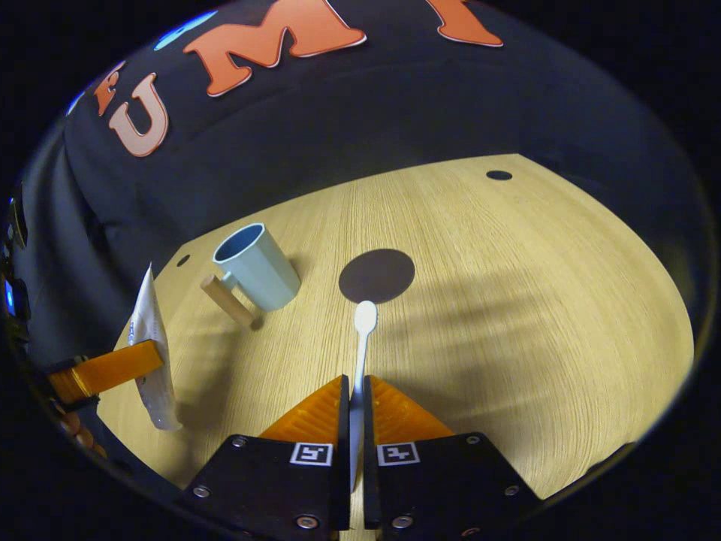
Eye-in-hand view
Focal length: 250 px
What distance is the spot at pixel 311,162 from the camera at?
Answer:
Approximately 490 mm
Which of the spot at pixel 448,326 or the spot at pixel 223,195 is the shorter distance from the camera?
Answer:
The spot at pixel 448,326
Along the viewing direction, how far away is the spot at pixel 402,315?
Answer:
Approximately 222 mm
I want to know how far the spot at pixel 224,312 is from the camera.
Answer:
Approximately 307 mm
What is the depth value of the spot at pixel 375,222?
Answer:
Approximately 361 mm
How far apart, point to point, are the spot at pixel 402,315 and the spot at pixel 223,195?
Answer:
Approximately 592 mm
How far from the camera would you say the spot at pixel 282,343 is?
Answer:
Approximately 236 mm
